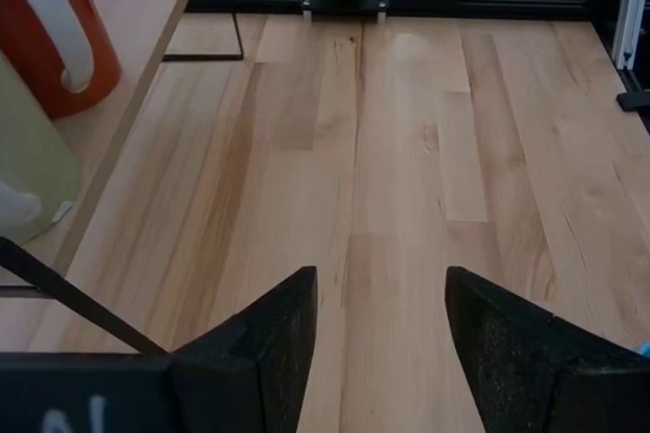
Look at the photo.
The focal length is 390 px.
Prompt: how should the end effector move to reach the white handle located at (59,25), relative to itself
(in mm)
Response: 148 mm left, 79 mm up, 104 mm forward.

